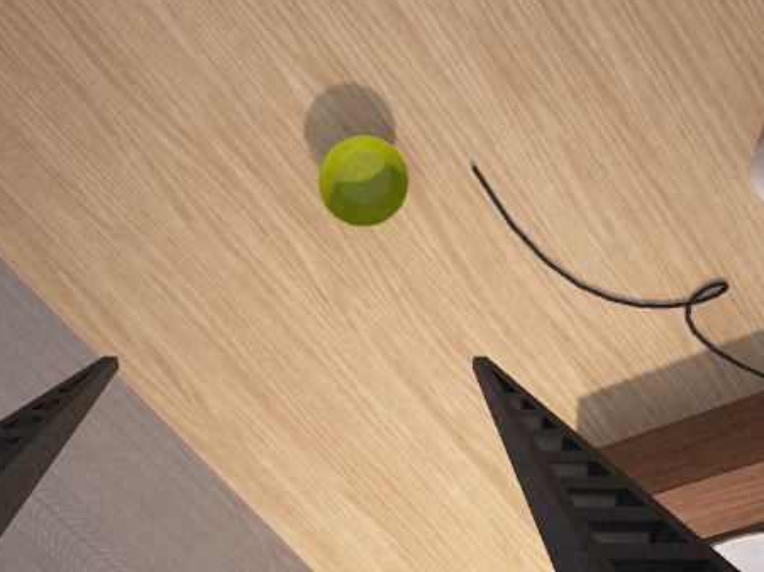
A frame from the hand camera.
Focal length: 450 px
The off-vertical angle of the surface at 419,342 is 90 deg.
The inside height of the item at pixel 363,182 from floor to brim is 3.0 centimeters.
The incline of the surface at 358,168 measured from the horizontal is 0 deg.
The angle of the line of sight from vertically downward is 20 deg.
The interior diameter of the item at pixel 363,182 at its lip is 8.5 centimeters.
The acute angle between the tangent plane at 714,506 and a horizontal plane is 0 deg.
